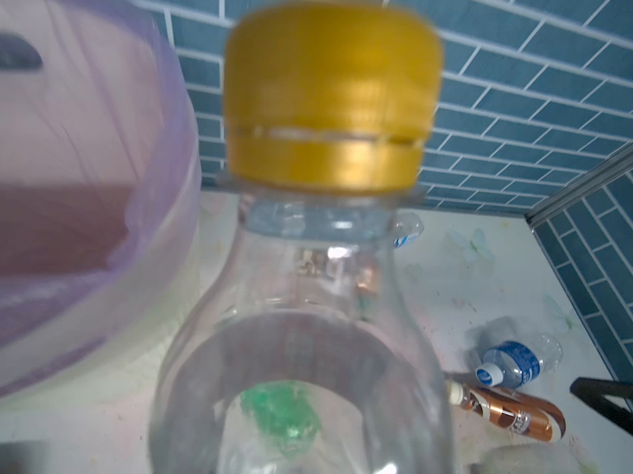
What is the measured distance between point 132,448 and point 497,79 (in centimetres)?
70.4

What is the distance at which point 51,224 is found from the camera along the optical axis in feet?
1.026

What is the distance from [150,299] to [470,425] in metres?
0.521

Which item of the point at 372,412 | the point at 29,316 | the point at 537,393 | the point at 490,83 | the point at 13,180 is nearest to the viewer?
the point at 29,316

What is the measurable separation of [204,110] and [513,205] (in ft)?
2.592

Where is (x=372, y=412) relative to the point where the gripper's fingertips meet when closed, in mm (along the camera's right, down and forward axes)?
(43, 41, 68)

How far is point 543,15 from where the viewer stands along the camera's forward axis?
0.397 m

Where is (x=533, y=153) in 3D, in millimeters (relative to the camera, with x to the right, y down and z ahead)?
(444, -158, 613)

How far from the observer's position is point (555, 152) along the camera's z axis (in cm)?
62.1

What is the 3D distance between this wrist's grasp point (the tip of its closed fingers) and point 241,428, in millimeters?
32

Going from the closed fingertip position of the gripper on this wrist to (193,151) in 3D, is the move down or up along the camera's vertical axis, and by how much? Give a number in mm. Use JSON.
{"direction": "up", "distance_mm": 106}

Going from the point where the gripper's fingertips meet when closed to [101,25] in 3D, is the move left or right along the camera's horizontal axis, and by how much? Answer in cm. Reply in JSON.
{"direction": "left", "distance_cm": 14.4}

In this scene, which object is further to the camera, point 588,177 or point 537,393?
point 588,177

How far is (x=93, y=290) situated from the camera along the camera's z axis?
103 mm

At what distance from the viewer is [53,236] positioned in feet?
1.054

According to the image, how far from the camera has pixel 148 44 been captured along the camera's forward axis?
0.181 metres

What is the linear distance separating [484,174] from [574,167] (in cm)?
20.5

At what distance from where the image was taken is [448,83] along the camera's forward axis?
1.473ft

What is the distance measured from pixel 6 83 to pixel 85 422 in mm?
345

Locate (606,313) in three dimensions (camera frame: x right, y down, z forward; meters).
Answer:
(0.655, 0.166, 0.662)

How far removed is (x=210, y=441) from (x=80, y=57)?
0.287 m

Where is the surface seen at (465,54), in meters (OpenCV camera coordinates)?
(0.205, -0.237, 0.418)

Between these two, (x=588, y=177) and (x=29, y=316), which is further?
(x=588, y=177)

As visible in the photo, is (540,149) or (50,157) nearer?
(50,157)

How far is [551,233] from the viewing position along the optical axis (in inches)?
30.82

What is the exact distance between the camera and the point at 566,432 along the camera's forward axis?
19.27 inches

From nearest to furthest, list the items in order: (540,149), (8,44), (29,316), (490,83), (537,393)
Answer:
1. (29,316)
2. (8,44)
3. (490,83)
4. (537,393)
5. (540,149)
